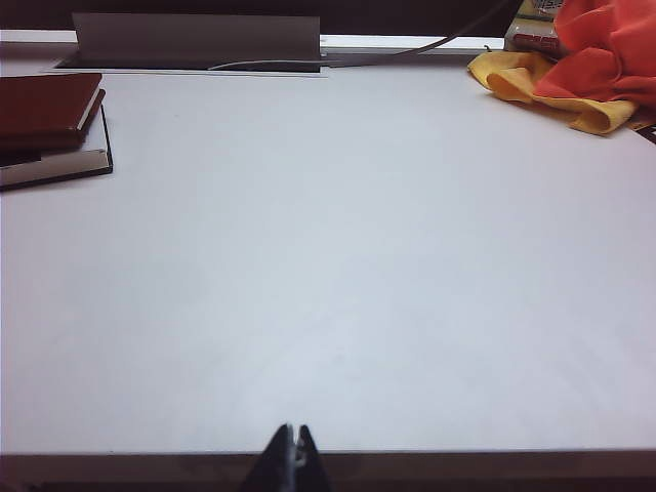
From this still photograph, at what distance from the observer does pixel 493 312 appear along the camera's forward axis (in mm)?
290

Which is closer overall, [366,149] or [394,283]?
[394,283]

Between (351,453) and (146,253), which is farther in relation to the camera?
(146,253)

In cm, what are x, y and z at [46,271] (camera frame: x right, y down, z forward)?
(-19.0, 1.7, 30.9)

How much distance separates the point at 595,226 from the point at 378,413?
25.0cm

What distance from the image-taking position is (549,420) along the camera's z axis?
23.0cm

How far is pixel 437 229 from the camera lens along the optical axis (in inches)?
14.21

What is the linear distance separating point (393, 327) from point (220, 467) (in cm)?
11.9

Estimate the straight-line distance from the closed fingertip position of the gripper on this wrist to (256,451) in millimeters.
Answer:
134

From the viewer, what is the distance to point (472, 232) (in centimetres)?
35.8

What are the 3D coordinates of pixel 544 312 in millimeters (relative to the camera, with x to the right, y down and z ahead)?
(131, 42, 291)

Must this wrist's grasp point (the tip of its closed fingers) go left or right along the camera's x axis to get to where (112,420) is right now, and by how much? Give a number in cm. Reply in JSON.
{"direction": "left", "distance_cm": 9.7}

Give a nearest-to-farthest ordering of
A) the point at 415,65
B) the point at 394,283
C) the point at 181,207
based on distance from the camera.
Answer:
the point at 394,283, the point at 181,207, the point at 415,65

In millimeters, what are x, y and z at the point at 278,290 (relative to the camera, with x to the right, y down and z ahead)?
(-36, 30, 300)

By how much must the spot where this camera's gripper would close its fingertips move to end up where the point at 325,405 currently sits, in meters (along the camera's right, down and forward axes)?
(0.005, 0.043, 0.138)

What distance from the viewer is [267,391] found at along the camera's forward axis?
0.786ft

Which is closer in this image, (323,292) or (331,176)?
(323,292)

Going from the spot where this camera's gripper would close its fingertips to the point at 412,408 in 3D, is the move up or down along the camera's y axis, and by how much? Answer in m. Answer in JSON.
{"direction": "down", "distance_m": 0.045}

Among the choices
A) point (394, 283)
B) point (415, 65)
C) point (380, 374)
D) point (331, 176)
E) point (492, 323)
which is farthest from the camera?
point (415, 65)

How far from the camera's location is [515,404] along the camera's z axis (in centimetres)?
23.7

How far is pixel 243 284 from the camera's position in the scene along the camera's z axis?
0.998ft

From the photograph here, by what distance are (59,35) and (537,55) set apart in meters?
0.74

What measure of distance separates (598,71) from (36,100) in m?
0.59

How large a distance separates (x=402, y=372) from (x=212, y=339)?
10.8cm

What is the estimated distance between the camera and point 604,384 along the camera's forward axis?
9.78 inches

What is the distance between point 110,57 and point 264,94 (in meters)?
0.29

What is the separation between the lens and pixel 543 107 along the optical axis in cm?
57.5
